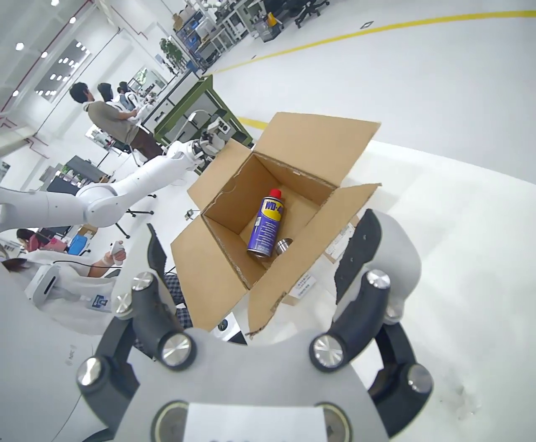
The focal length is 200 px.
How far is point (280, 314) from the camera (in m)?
0.453
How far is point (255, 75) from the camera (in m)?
3.435
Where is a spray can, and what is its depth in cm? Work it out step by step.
Pixel: (266, 227)
Endpoints: (257, 256), (278, 189)
Size in pixels = √((278 - 257)² + (256 - 189)²) = 70 px
Actual size ≈ 19.8 cm
Distance from the camera = focal length · actual size / size in pixels = 200 · 19.8 / 70 = 56.6 cm
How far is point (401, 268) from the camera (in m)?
0.075
